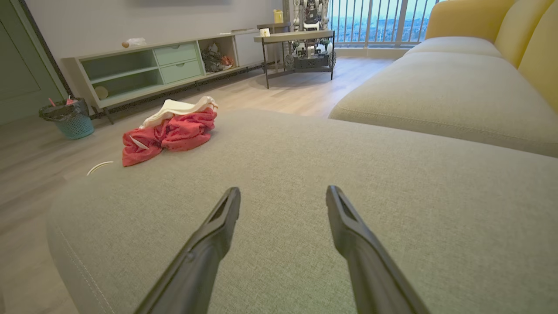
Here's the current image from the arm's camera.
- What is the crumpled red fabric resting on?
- It is resting on the grey-green upholstered seat.
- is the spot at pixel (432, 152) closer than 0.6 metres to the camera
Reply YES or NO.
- YES
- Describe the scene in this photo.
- Two dark gripper fingers reach over a large upholstered seat in a bright living room. A long low cabinet runs along the wall on the left, and a sofa with yellow back cushions is on the right. A small table and a window with railings are at the far end.
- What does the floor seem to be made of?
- Light wood or wood-look boards
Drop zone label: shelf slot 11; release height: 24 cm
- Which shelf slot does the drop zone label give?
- The drop zone label gives shelf slot 11.
